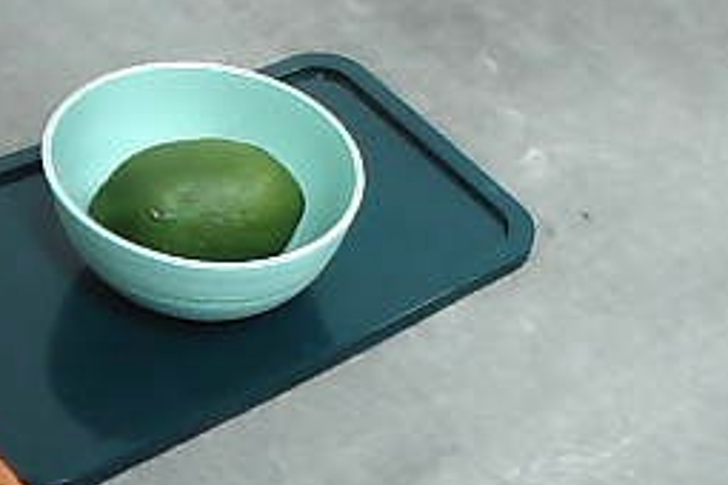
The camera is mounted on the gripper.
Query: In photo terms, if a rope tied to the green avocado is pulled rightwards, does the green avocado move away from the centre or toward the centre?
[A] toward the centre
[B] away from the centre
Result: A
Query: Suppose a fan blew on the green avocado from the side that faces away from the centre of the picture. Which way would it get pushed, right or left?
[A] right
[B] left
Result: A
